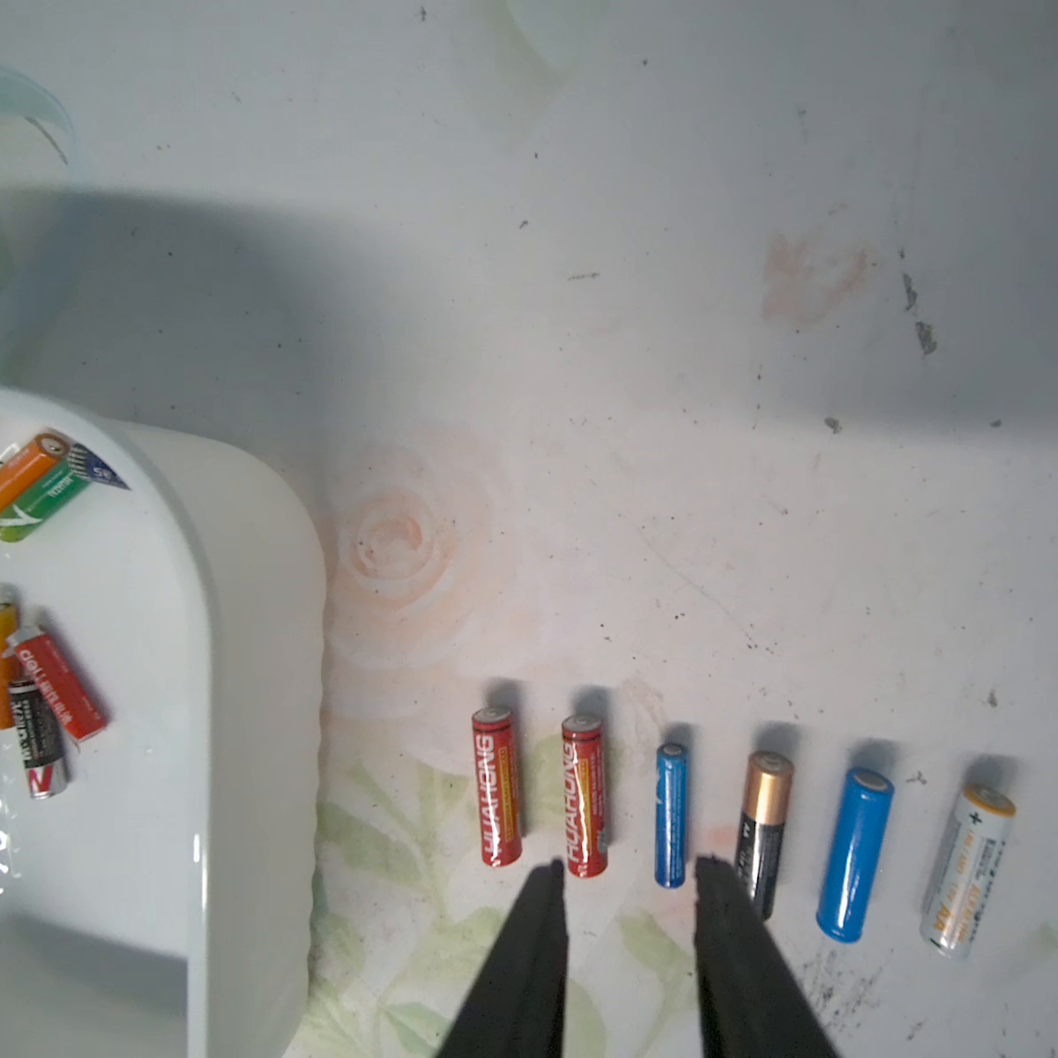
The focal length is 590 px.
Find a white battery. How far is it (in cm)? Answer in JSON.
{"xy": [980, 821], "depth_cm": 17.3}
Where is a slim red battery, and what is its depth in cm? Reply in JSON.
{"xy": [581, 729], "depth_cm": 18.7}
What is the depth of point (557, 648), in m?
0.20
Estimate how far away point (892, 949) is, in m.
0.20
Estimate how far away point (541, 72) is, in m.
0.17
